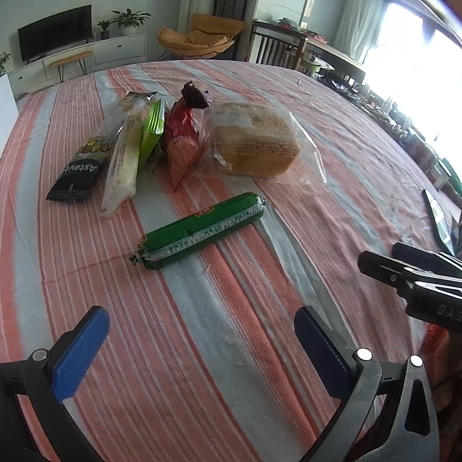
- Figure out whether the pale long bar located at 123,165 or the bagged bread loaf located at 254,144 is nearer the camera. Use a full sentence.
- In the comparison between the bagged bread loaf located at 254,144 and the pale long bar located at 123,165, the closer to the camera is the pale long bar.
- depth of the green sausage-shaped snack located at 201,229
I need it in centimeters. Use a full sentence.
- The green sausage-shaped snack located at 201,229 is at a depth of 13.3 cm.
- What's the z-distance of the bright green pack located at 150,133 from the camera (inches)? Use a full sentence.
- The estimated depth of the bright green pack located at 150,133 from the camera is 5.5 in.
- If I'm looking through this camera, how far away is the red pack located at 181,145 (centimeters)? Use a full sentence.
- The distance from the camera to the red pack located at 181,145 is 15.4 cm.
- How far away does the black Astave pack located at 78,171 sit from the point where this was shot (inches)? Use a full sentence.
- Measured from the camera, the black Astave pack located at 78,171 is 6.4 in away.
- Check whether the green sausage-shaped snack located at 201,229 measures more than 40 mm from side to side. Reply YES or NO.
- NO
